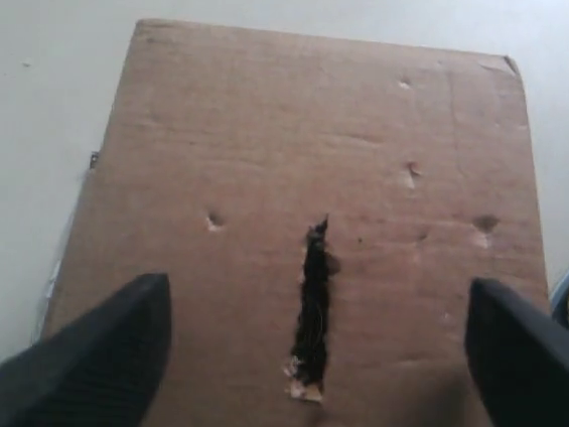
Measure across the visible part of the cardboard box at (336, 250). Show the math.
True size ≈ 13.4 cm
Edges: (75, 223), (544, 272)
Size in the image = √((544 − 75)² + (272 − 223)²) = 472 px
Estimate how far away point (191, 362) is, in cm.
13.0
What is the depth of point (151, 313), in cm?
11.6
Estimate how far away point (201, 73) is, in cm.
16.4
